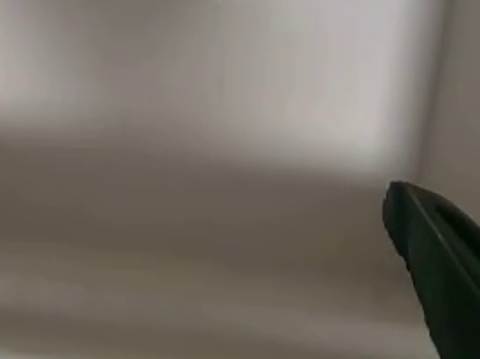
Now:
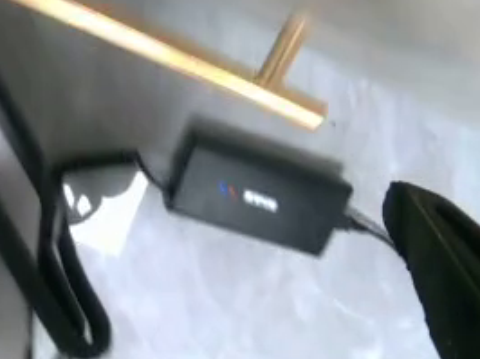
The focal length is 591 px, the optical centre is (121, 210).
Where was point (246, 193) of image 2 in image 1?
hidden
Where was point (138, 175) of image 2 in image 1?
out of view
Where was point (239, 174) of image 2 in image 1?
hidden
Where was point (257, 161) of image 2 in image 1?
hidden
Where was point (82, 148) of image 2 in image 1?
hidden
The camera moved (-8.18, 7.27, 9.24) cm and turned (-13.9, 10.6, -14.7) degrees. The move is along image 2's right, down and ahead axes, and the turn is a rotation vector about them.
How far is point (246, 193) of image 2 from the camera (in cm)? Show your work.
Same point in image 1: hidden, so can't triangulate
Depth ≈ 69.8 cm
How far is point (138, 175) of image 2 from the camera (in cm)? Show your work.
Same point in image 1: out of view, so can't triangulate
Depth ≈ 71.2 cm
